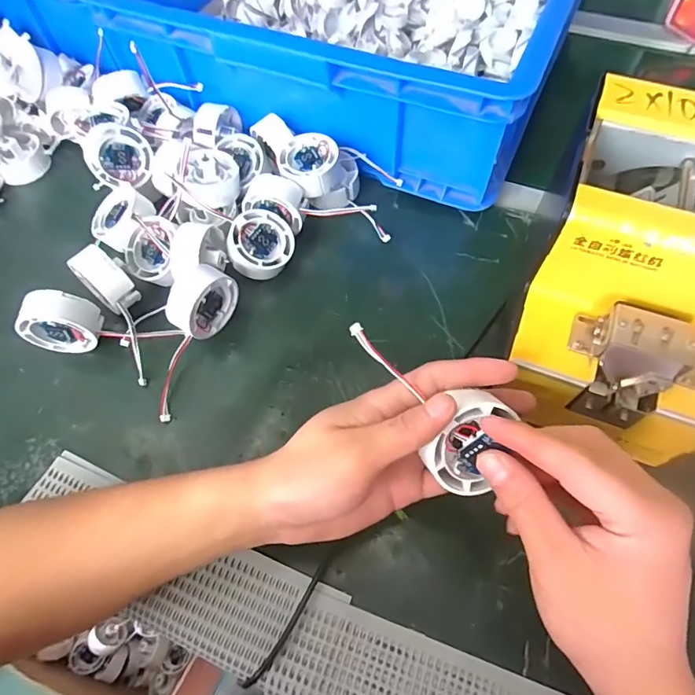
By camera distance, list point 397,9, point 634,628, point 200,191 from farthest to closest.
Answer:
point 397,9 > point 200,191 > point 634,628

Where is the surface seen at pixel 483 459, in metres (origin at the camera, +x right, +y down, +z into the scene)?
(0.068, 0.056, 0.234)

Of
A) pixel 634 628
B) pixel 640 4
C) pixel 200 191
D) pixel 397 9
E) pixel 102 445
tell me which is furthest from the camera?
pixel 640 4

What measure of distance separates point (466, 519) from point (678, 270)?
0.186m

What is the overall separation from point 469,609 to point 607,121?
11.89 inches

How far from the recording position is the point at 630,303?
0.903ft

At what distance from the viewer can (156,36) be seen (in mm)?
425

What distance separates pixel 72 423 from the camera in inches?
13.78

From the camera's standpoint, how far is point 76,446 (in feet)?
1.126

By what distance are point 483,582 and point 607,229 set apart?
216mm

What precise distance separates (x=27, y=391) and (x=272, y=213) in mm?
240

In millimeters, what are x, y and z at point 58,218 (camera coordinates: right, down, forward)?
(-310, -138, 505)

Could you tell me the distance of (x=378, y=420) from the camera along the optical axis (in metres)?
0.242

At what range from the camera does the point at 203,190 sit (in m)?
0.396

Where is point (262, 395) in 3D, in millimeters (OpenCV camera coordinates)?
(-63, 36, 349)

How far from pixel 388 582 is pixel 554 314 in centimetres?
19.5

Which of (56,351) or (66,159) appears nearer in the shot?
(56,351)

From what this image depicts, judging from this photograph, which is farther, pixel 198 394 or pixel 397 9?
pixel 397 9

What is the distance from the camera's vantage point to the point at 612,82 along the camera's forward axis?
0.925ft

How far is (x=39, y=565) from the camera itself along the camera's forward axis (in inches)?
9.58

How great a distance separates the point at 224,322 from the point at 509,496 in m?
0.258

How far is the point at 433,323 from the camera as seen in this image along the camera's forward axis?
0.383 metres

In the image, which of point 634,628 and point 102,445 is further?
point 102,445
